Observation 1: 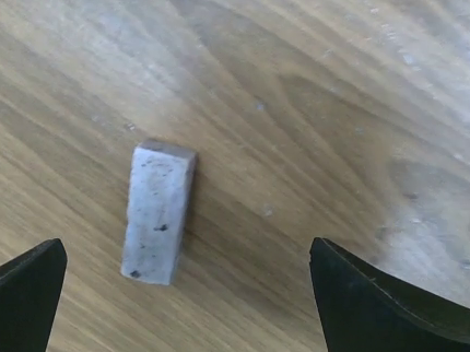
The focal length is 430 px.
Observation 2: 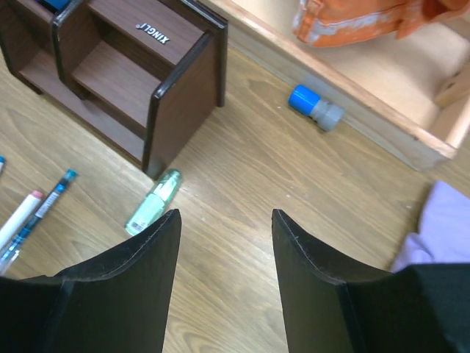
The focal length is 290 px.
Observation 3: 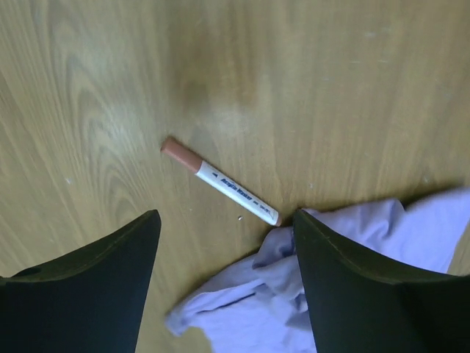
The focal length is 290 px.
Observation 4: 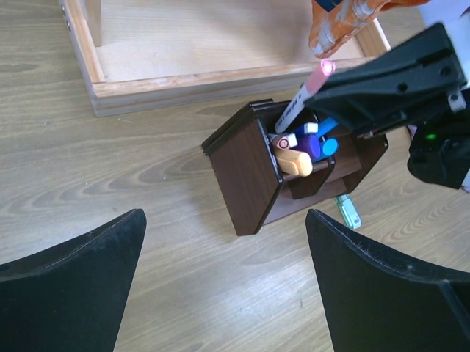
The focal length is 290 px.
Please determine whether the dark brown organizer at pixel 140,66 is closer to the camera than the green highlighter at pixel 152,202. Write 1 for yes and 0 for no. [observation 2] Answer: 1
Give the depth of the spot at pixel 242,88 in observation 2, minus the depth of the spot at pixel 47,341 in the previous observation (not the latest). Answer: 12.1 inches
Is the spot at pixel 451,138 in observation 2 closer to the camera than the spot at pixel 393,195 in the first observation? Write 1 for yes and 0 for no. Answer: 0
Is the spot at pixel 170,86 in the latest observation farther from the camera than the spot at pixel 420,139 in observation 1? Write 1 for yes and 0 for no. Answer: 1
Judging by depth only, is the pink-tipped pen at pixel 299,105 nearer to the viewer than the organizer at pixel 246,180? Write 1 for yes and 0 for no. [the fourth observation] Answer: 1
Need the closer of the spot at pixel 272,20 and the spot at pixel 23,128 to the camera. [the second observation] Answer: The spot at pixel 23,128
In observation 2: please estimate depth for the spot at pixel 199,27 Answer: 9.1 inches
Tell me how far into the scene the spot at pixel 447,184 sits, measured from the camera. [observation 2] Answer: 13.6 inches
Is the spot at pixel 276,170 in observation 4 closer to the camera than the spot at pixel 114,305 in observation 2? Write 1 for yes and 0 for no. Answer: 0
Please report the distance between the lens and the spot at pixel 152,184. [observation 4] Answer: 14.3 inches
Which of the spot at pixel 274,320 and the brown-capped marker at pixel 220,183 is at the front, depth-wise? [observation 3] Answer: The brown-capped marker at pixel 220,183
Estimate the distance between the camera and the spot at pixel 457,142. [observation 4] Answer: 12.1 inches
